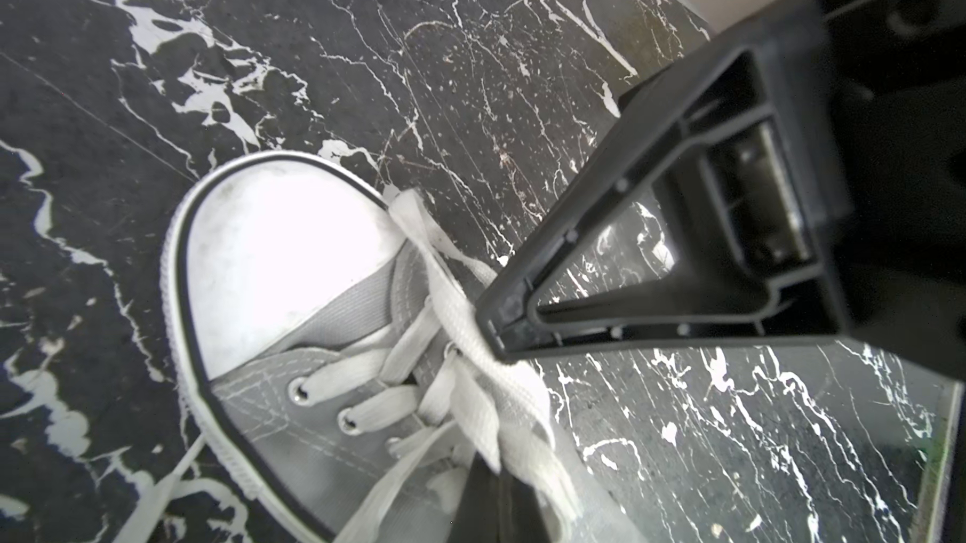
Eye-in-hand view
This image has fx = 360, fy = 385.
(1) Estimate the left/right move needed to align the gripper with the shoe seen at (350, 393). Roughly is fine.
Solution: left: 4 centimeters
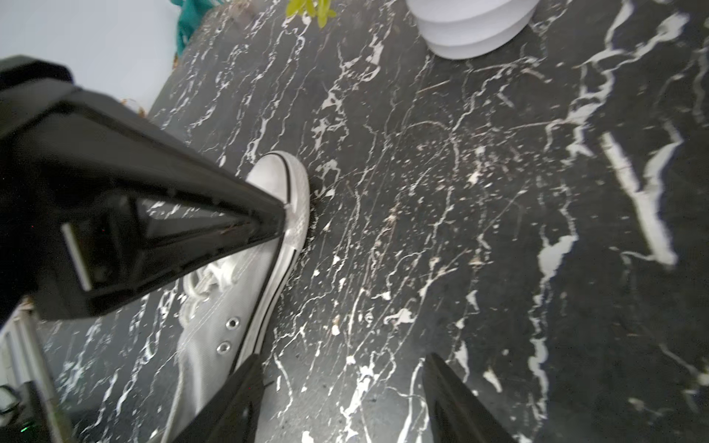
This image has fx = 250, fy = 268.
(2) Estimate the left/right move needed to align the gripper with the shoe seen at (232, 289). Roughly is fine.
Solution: left: 10 centimeters
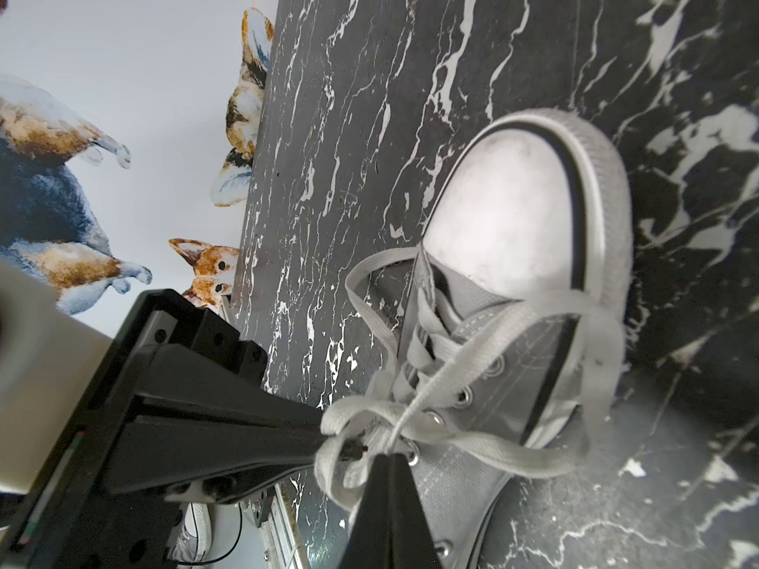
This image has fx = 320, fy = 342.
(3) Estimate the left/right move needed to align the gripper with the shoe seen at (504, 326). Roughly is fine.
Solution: right: 3 centimeters
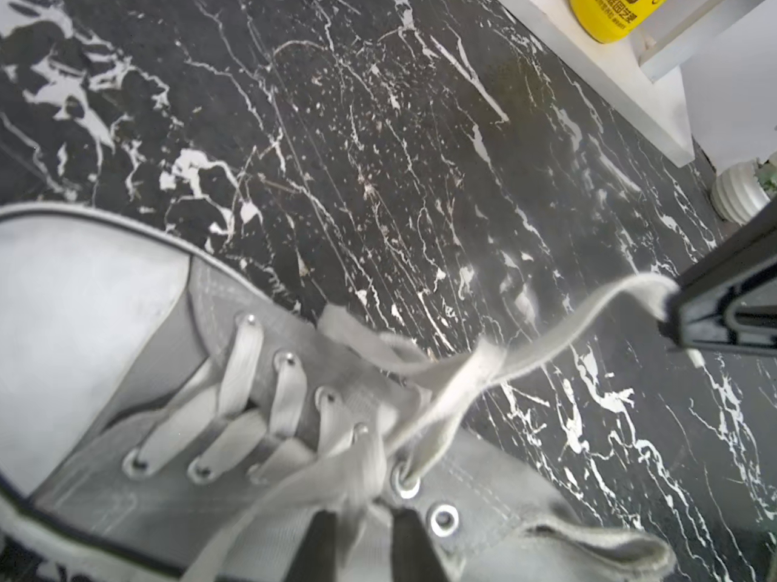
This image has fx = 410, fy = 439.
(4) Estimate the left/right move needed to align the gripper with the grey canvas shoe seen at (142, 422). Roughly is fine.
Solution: left: 6 centimeters
